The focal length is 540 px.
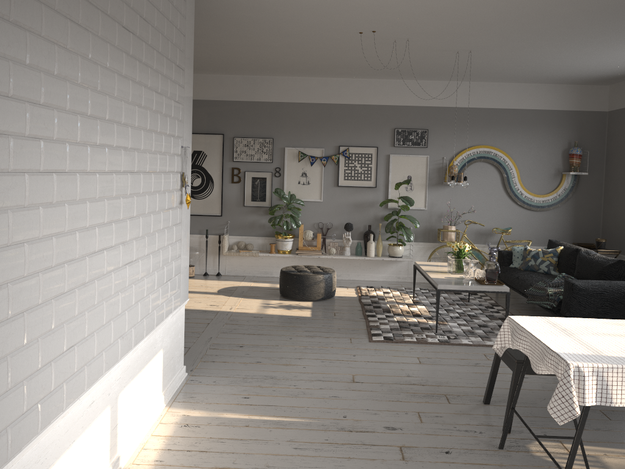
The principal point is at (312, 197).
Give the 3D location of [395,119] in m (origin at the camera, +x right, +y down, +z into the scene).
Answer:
(1.23, -1.16, 8.01)

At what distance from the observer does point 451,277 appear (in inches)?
229

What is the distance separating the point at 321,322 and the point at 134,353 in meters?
2.94

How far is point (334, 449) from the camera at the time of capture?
3104 millimetres

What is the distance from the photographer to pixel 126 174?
2.76m

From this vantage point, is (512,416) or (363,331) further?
(363,331)

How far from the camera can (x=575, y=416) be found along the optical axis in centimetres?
233

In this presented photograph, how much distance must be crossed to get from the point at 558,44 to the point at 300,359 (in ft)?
13.5

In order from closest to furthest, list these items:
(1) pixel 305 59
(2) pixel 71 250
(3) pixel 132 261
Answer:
(2) pixel 71 250
(3) pixel 132 261
(1) pixel 305 59

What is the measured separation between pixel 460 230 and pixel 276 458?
5696 millimetres

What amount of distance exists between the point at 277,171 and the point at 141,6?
206 inches

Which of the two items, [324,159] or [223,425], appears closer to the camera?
[223,425]

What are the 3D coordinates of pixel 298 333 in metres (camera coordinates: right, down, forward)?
(-0.14, 1.34, 5.31)

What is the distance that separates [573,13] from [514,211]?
397 cm

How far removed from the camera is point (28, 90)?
1830 millimetres

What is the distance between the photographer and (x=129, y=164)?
9.14ft

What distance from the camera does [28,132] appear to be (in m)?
1.84

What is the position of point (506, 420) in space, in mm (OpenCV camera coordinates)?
(1210, 1391, 3371)

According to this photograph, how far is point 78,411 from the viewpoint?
235 centimetres

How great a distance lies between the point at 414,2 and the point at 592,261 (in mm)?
3621

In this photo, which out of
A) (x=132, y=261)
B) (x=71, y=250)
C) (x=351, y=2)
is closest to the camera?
(x=71, y=250)

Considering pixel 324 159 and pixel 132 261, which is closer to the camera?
pixel 132 261

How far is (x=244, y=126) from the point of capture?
808cm
